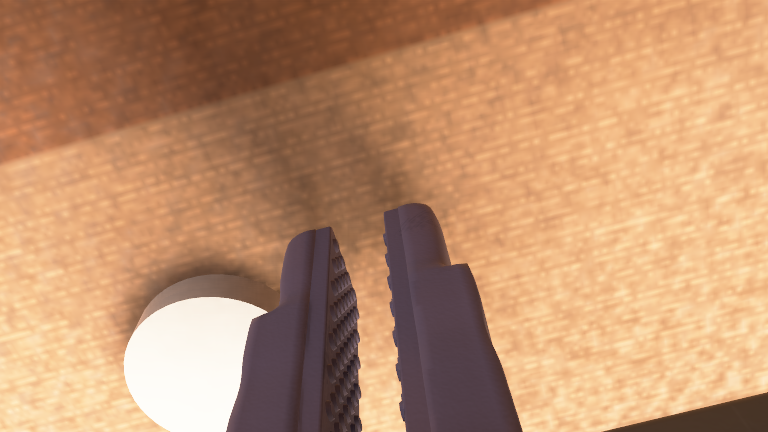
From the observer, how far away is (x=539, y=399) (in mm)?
187

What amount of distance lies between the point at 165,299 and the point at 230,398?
30 millimetres

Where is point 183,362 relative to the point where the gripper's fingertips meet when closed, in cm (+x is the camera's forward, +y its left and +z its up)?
(1.2, 4.4, -2.6)

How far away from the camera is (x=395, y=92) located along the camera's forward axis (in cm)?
14.8

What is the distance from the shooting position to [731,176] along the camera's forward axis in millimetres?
160

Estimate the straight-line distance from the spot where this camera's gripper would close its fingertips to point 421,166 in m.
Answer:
0.023

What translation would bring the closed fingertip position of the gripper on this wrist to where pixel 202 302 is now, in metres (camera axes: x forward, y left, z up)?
(0.005, 0.038, -0.011)

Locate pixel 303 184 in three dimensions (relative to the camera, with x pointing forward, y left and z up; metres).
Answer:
(0.157, 0.018, 0.007)

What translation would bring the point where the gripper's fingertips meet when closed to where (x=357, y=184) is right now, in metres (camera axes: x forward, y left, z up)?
(0.005, 0.003, 0.016)

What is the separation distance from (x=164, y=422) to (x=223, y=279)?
4.1 cm

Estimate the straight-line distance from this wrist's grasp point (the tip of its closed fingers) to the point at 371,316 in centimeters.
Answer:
2.6

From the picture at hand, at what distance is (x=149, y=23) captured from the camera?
140mm

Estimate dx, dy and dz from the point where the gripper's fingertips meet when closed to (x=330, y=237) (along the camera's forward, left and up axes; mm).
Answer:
(-9, 8, 4)

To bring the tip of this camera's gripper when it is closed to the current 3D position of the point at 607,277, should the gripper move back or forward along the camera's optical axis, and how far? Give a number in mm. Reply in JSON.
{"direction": "forward", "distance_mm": 18}

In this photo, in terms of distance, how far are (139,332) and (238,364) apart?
0.024m

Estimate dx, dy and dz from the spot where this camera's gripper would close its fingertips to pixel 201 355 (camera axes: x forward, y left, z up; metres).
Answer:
(0.012, 0.040, -0.024)

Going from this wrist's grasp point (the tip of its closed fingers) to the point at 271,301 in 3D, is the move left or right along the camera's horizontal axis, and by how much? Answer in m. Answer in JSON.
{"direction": "left", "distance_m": 0.023}

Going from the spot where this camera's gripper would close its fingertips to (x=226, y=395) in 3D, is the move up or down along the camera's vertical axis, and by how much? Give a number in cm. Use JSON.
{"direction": "down", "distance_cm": 3.5}

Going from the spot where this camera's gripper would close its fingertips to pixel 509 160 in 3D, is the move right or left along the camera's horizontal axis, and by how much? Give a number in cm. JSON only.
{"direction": "right", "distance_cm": 3.1}

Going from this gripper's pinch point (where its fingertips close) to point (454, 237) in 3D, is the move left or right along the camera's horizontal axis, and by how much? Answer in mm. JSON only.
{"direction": "right", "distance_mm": 20}
